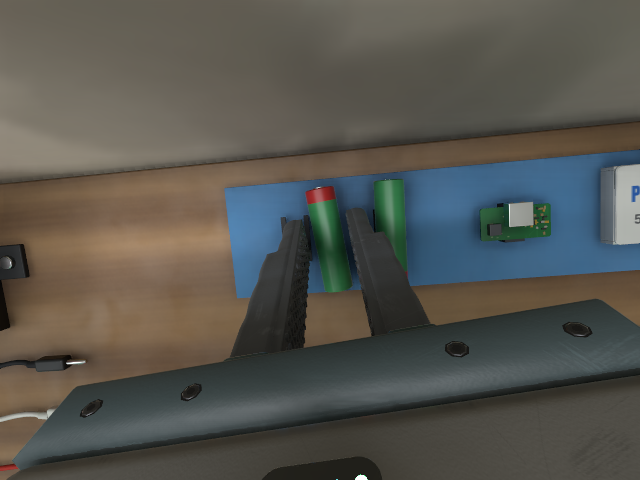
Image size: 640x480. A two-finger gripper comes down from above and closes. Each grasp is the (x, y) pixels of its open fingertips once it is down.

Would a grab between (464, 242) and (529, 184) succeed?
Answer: Yes

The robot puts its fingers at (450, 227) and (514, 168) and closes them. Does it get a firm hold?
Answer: No

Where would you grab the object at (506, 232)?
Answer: [[508, 258], [510, 183]]

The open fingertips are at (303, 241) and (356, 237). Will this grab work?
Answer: Yes

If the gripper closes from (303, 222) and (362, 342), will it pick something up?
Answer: No

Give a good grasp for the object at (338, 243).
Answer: [[298, 244], [360, 232]]

